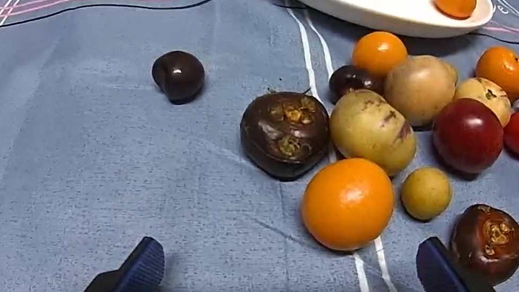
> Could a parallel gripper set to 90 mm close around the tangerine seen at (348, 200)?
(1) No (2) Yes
(2)
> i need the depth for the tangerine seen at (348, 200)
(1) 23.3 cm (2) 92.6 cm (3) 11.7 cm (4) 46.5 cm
(3)
